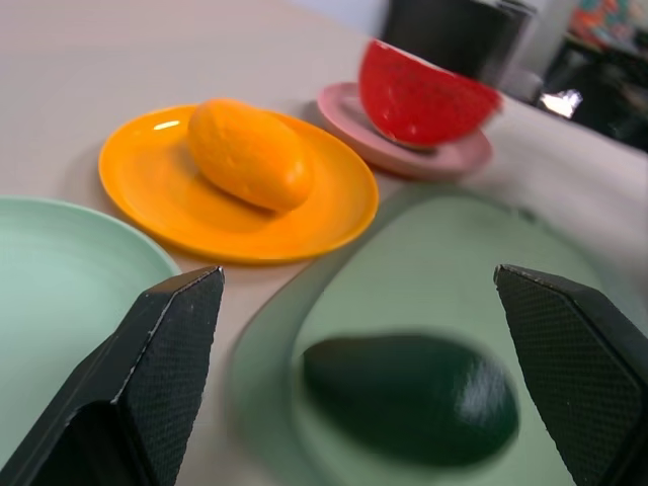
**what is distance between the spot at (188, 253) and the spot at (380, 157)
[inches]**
7.7

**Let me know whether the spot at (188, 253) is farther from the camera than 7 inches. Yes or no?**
Yes.

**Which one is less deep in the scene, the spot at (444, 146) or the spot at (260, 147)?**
spot at (260, 147)

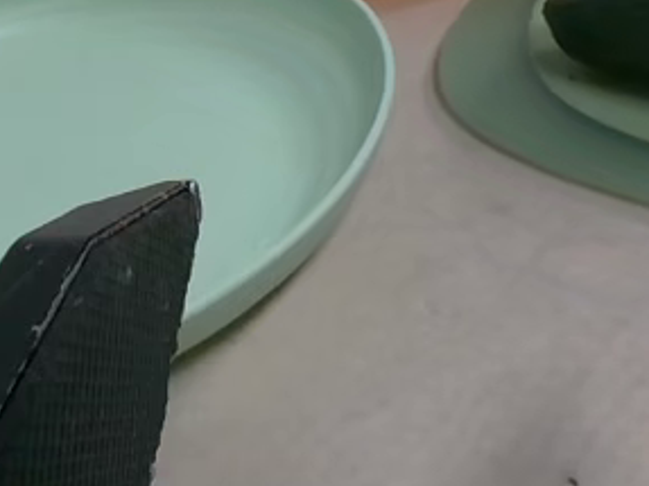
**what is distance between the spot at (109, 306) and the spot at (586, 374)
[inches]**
4.7

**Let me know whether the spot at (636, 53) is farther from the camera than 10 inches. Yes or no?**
No.

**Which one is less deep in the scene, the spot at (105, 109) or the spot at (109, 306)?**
spot at (109, 306)

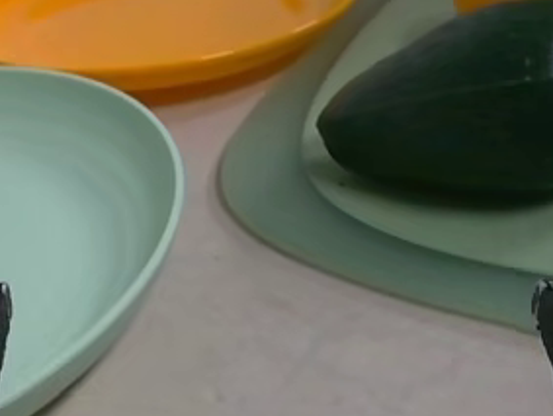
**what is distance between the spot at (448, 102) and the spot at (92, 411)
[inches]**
4.7

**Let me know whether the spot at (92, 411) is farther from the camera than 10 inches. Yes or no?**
No.

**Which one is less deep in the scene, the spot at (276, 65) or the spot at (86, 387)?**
spot at (86, 387)

